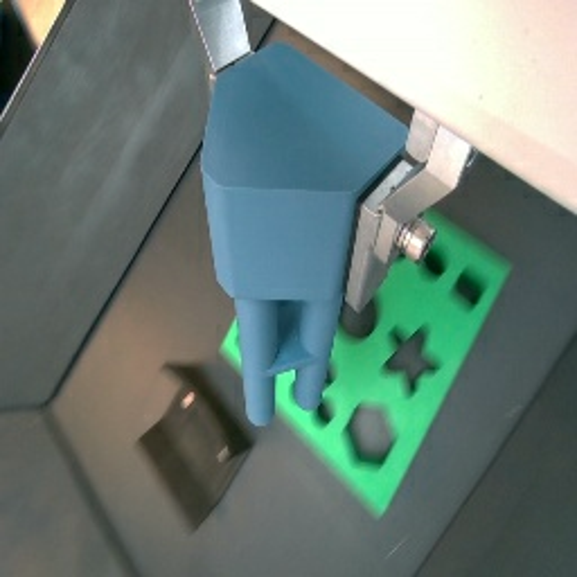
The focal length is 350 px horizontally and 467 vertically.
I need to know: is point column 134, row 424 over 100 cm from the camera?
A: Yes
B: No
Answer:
B
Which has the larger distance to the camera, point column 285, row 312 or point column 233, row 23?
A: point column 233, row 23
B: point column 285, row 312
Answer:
B
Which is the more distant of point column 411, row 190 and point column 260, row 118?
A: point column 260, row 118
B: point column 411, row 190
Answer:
A
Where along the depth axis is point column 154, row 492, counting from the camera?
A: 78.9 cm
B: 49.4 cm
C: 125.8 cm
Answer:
B
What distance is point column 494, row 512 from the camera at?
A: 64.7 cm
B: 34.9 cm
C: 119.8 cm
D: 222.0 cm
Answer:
B
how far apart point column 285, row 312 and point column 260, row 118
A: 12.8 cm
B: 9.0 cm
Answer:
B
